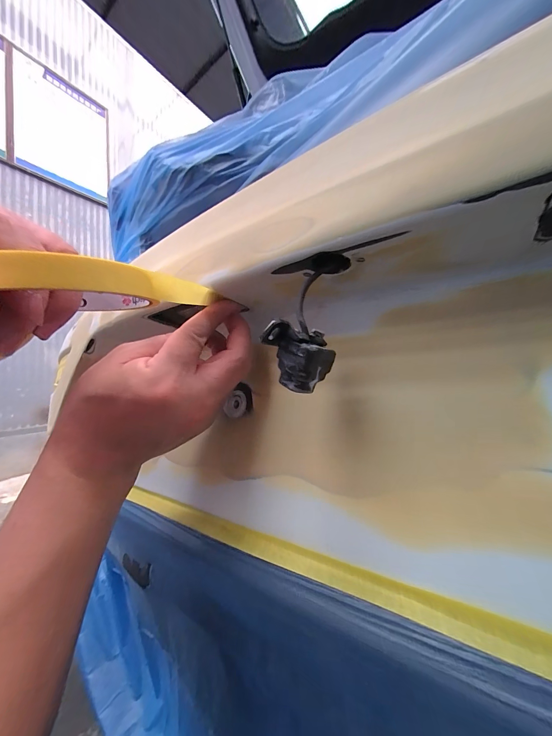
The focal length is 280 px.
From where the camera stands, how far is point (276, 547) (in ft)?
0.579

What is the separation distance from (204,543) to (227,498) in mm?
34

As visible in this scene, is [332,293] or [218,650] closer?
[332,293]

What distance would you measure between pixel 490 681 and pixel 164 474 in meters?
0.241

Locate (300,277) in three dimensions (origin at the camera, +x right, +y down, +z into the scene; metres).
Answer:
(0.014, -0.052, 0.162)

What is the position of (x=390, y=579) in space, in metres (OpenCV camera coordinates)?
(0.056, 0.104, 0.137)

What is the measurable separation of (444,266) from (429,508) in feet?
0.392

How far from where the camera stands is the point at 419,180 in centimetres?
11.3

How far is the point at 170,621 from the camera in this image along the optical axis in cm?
29.2

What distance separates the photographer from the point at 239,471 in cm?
20.4

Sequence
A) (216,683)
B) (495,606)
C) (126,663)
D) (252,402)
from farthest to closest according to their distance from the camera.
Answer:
(126,663)
(216,683)
(252,402)
(495,606)

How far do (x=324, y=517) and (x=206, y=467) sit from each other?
10.5 centimetres

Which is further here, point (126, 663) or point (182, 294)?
point (126, 663)

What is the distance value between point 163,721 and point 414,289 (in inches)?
21.53

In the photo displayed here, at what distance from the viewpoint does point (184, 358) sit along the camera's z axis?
0.534 ft

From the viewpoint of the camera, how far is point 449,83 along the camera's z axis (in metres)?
0.138

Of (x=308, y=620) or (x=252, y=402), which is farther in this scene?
(x=252, y=402)

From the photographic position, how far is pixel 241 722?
0.711 ft

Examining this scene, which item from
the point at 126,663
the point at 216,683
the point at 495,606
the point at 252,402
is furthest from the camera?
the point at 126,663

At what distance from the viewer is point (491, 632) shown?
0.372ft

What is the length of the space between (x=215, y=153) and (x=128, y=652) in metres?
0.748

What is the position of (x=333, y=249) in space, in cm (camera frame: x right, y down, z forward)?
(2.8, -5.7, 13.3)

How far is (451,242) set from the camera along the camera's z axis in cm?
12.4
